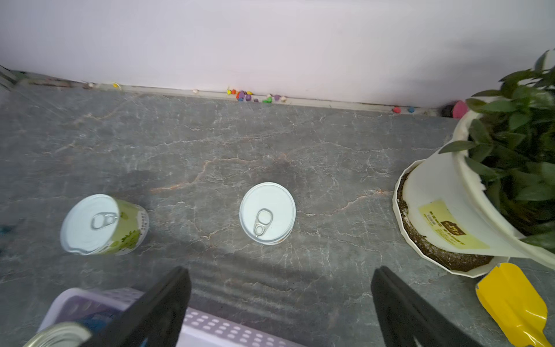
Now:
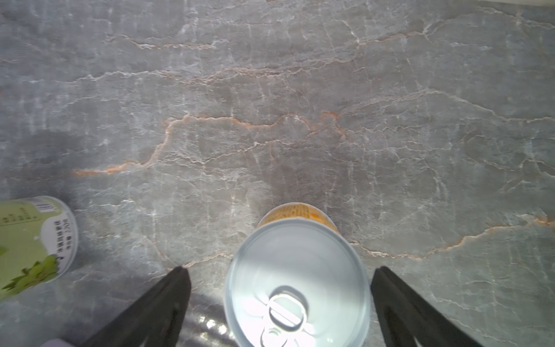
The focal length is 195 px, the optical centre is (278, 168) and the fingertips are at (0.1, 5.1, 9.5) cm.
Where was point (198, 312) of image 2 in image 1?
[218, 259]
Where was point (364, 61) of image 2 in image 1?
[296, 132]
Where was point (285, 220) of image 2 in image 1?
[263, 184]
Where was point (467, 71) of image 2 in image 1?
[339, 134]
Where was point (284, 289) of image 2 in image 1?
[263, 210]
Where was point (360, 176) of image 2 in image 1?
[299, 179]
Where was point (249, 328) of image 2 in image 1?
[249, 227]
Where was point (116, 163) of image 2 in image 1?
[175, 184]
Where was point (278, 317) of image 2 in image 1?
[261, 220]
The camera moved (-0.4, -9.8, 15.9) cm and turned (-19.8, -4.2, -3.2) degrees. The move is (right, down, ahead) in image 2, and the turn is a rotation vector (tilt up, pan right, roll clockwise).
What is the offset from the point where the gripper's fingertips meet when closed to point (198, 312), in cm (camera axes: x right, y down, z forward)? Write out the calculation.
Same point in image 1: (218, 259)
Lens distortion: small
Corrected for the turn = (218, 259) rotated by (19.8, 4.2, 3.2) degrees = (235, 182)
Disparity in y = 182 − 312 = -130 px
Pixels from centre = 182 − 168 = 14 px
Depth = (focal length × move down − pixels from centre × move ahead) / disparity = (195 × (-9.8) − 14 × 15.9) / (-130) = (-1911 − 222.6) / (-130) = -2133.6 / (-130) = 16.4 cm
Right of the camera ≈ -6.8 cm
Down from the camera ≈ 11.3 cm
Offset = (right, down, depth) − fingertips = (-6.8, 11.3, 16.4) − (0.1, 5.1, 9.5) = (-6.9, 6.2, 6.9) cm
Between the fingers? no
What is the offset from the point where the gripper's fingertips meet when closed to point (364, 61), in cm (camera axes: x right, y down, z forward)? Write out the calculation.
Same point in image 1: (296, 132)
Lens distortion: small
Corrected for the turn = (296, 132) rotated by (19.8, 4.2, 3.2) degrees = (319, 55)
Disparity in x = 319 − 364 = -45 px
Pixels from centre = 319 − 278 = 41 px
Depth = (focal length × move right − pixels from centre × move ahead) / disparity = (195 × (-0.4) − 41 × 15.9) / (-45) = (-78 − 651.9) / (-45) = -729.9 / (-45) = 16.2 cm
Right of the camera ≈ 7.1 cm
Down from the camera ≈ -8.3 cm
Offset = (right, down, depth) − fingertips = (7.1, -8.3, 16.2) − (0.1, 5.1, 9.5) = (7.0, -13.4, 6.7) cm
Between the fingers? no
